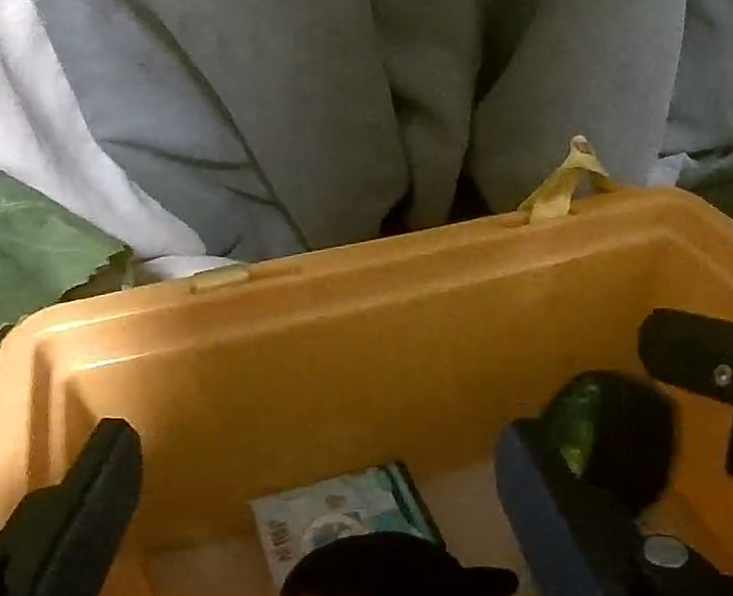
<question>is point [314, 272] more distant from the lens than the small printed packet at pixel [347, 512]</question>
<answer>nope</answer>
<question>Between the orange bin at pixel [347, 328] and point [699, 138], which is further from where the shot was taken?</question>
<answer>The farther one is point [699, 138].</answer>
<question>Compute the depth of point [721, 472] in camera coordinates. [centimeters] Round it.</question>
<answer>That's 26 cm.</answer>
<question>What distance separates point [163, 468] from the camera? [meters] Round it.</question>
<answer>0.23 m.</answer>
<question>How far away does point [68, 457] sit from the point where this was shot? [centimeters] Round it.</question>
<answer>Close to 17 cm.</answer>
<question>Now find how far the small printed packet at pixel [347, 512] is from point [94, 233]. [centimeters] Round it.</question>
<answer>Straight line: 15 cm.</answer>
